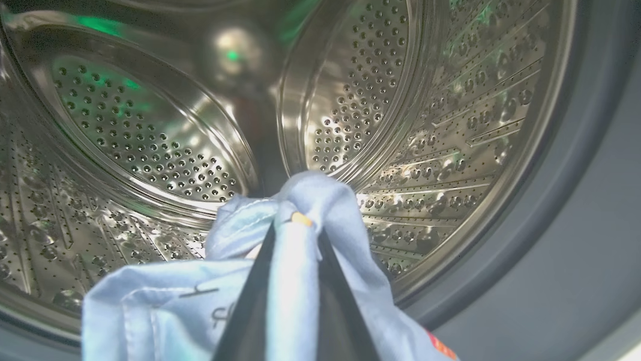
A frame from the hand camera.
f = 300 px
[request] Distance from camera to the spot at [603, 334]: does it exceed 20 cm? Answer yes or no.
[reply] no
[request] In this picture, how far from the camera is the spot at [370, 139]?
[reply] roughly 39.1 cm
[request] Which one is closer up, the spot at [472, 318] or the spot at [548, 196]?
[reply] the spot at [548, 196]
